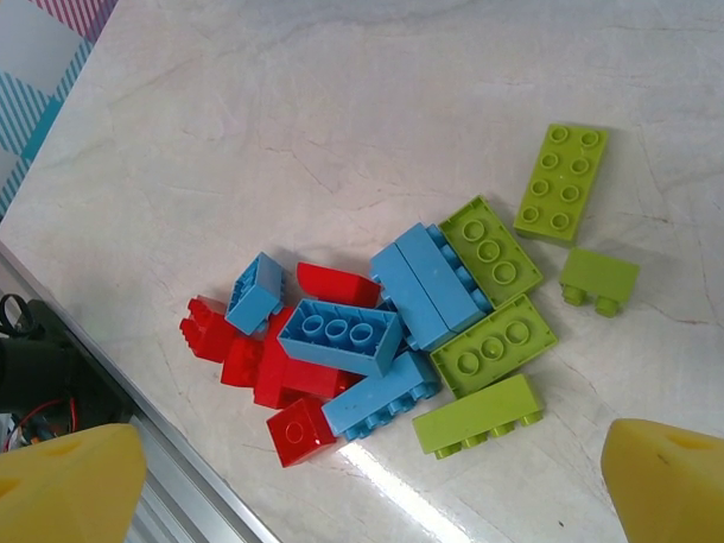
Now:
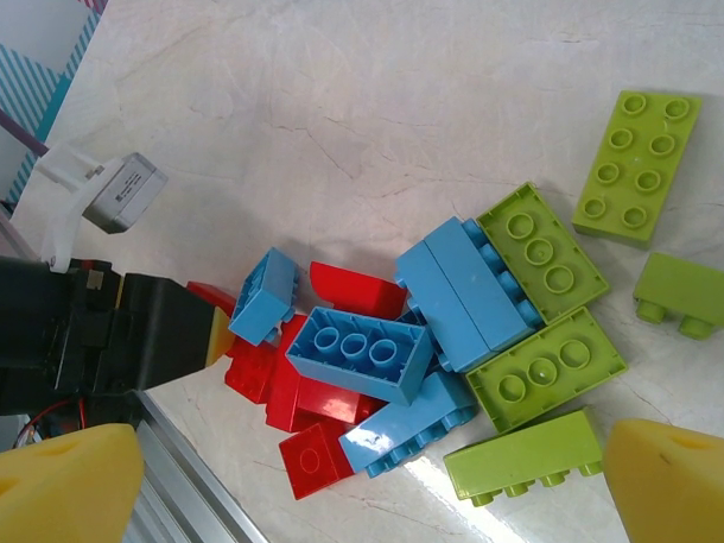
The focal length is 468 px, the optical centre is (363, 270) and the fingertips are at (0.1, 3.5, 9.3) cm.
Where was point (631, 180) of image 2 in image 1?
[557, 193]
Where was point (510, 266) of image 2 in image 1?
[465, 263]
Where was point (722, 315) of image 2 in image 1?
[622, 293]
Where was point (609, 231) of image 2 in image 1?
[541, 233]
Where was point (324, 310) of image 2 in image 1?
[310, 302]
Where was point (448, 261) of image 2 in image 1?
[414, 259]
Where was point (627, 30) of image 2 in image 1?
[555, 77]
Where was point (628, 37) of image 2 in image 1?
[556, 83]
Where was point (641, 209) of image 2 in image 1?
[565, 215]
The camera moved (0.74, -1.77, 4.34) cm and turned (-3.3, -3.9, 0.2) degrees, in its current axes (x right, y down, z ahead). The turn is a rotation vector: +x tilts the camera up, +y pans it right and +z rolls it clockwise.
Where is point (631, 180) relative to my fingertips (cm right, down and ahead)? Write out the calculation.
Same point in image 1: (557, 193)
Lens distortion: small
Without the rotation = (557, 193) rotated by (3.3, 3.9, -0.2) degrees = (598, 161)
Shift in x = 598 - 631 = -33 px
Pixels from centre = 598 - 363 = 235 px
Depth = (focal length * move right - pixels from centre * move ahead) / shift = (468 * 0.74 - 235 * 4.34) / (-33) = (346.32 - 1019.9) / (-33) = -673.58 / (-33) = 20.4 cm
Right of the camera = (x - centre x) * depth / focal length = (631 - 363) * 20.4 / 468 = 11.7 cm
Down from the camera = (y - centre y) * depth / focal length = (180 - 270) * 20.4 / 468 = -3.9 cm
Offset = (right, down, depth) - fingertips = (11.7, -3.9, 20.4) - (0.1, 3.5, 9.3) = (11.6, -7.4, 11.1) cm
If I closed now, would that point be between the fingertips? no
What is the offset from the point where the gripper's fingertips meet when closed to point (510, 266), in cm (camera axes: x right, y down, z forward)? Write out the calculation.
Same point in image 1: (465, 263)
Lens distortion: small
Without the rotation = (465, 263) rotated by (3.3, 3.9, -0.2) degrees = (499, 235)
Shift in y = 235 - 266 = -31 px
Pixels from centre = 235 - 270 = -35 px
Depth = (focal length * move down - pixels from centre * move ahead) / shift = (468 * (-1.77) - (-35) * 4.34) / (-31) = (-828.36 - (-151.9)) / (-31) = -676.46 / (-31) = 21.8 cm
Right of the camera = (x - centre x) * depth / focal length = (510 - 363) * 21.8 / 468 = 6.8 cm
Down from the camera = (y - centre y) * depth / focal length = (266 - 270) * 21.8 / 468 = -0.2 cm
Offset = (right, down, depth) - fingertips = (6.8, -0.2, 21.8) - (0.1, 3.5, 9.3) = (6.7, -3.7, 12.5) cm
If I closed now, would that point be between the fingertips? no
